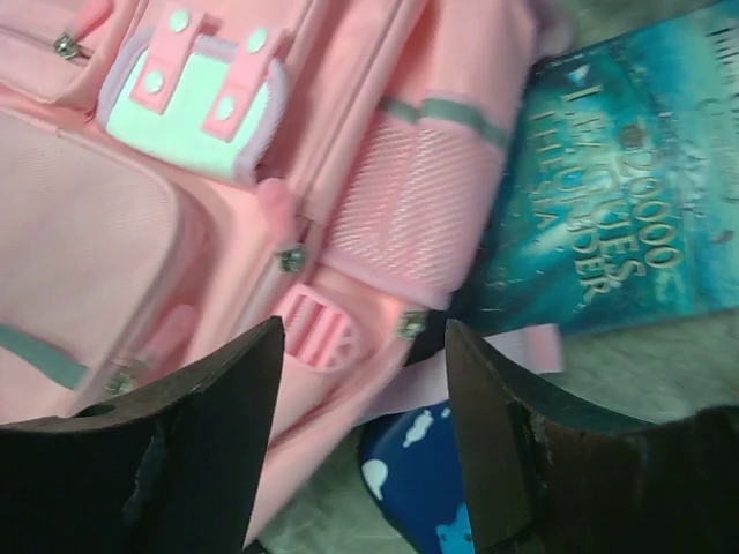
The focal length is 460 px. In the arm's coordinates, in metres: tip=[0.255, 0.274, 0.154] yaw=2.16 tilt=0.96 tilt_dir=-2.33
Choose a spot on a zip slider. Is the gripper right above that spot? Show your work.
Zip slider: pixel (73, 35)
Where the gripper would land: (410, 321)
Gap right in the image ≈ -0.176 m
Gap up in the image ≈ 0.152 m
Image right, in the arm's axes = (cos(yaw), sin(yaw)) = (cos(2.16), sin(2.16)) = (-0.556, 0.831)
Image up, in the arm's axes = (-sin(yaw), cos(yaw)) = (-0.831, -0.556)
Move = gap right · image right + gap up · image up = -0.176 · (-0.556, 0.831) + 0.152 · (-0.831, -0.556) = (-0.028, -0.231) m
New position = tip + move = (0.255, 0.274) + (-0.028, -0.231) = (0.227, 0.043) m
Distance to move = √((-0.028)² + (-0.231)²) = 0.233 m
Lined up (within 0.02 m)? 0.233 ≥ 0.02, so no
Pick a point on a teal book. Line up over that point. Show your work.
Teal book: pixel (612, 233)
Where the gripper would land: (410, 321)
Gap right in the image ≈ 0.094 m
Gap up in the image ≈ 0.044 m
Image right, in the arm's axes = (cos(yaw), sin(yaw)) = (cos(2.16), sin(2.16)) = (-0.556, 0.831)
Image up, in the arm's axes = (-sin(yaw), cos(yaw)) = (-0.831, -0.556)
Move = gap right · image right + gap up · image up = 0.094 · (-0.556, 0.831) + 0.044 · (-0.831, -0.556) = (-0.089, 0.054) m
New position = tip + move = (0.255, 0.274) + (-0.089, 0.054) = (0.166, 0.328) m
Distance to move = √((-0.089)² + 0.054²) = 0.104 m
Lined up already (within 0.02 m)? 0.104 ≥ 0.02, so no
